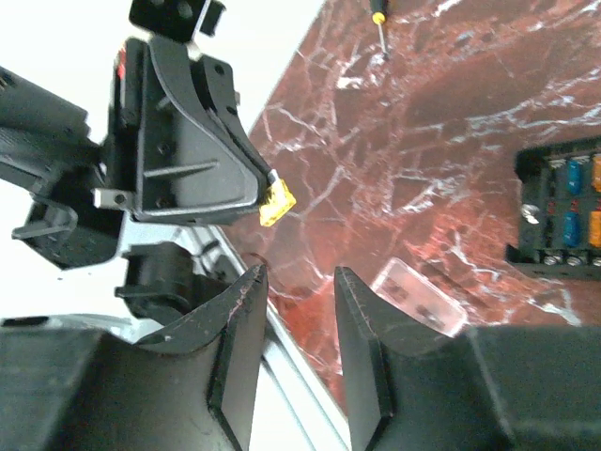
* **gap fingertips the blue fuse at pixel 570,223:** 17.9 centimetres.
